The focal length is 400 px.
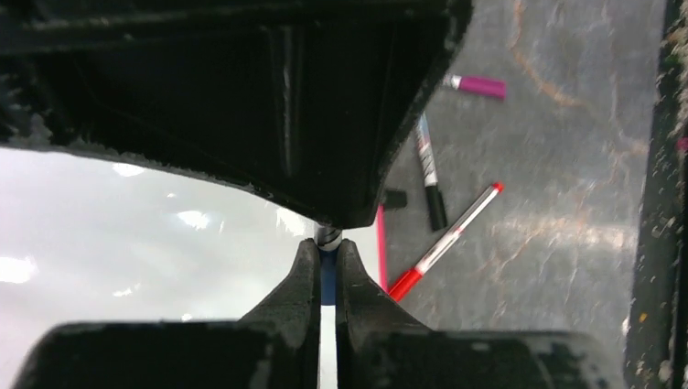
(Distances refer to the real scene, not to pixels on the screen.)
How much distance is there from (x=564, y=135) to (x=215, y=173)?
339 mm

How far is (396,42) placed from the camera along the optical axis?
65 mm

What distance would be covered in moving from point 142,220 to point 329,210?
0.18 metres

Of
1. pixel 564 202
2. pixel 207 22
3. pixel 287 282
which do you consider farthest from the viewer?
pixel 564 202

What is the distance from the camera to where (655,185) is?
318 mm

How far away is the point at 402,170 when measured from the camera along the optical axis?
36.7 cm

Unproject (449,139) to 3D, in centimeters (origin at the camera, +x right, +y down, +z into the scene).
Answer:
(9.6, -5.0, 36.3)

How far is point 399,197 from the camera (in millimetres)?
341

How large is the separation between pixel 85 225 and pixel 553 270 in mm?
335

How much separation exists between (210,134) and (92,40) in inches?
1.37

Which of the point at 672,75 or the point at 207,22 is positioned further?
the point at 672,75

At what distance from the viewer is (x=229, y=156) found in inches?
3.24

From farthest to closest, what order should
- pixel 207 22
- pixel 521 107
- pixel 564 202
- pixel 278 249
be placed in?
pixel 521 107, pixel 564 202, pixel 278 249, pixel 207 22

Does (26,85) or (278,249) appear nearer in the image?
(26,85)

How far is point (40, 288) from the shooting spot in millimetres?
206

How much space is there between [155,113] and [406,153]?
1.029 ft

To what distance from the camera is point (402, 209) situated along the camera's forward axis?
35.9cm

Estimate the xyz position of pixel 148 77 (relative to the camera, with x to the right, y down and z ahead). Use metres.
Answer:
(-0.032, -0.019, 0.063)

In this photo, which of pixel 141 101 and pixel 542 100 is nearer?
pixel 141 101

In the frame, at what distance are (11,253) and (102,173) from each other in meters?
0.06

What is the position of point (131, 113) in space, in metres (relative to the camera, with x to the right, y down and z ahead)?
(-0.037, -0.014, 0.068)

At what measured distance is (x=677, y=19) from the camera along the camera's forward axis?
341mm

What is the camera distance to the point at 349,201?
10.5cm
